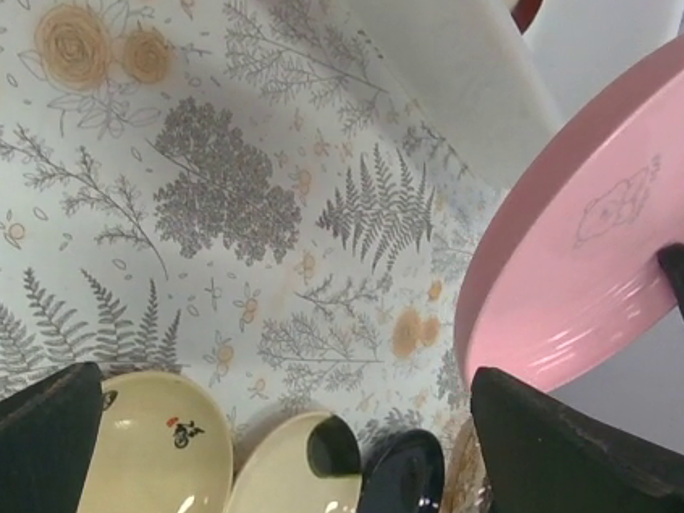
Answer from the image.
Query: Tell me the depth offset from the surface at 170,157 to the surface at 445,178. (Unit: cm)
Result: 23 cm
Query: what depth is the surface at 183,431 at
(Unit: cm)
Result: 37 cm
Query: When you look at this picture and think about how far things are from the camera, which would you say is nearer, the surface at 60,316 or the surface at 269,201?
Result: The surface at 60,316
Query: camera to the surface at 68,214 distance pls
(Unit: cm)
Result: 31 cm
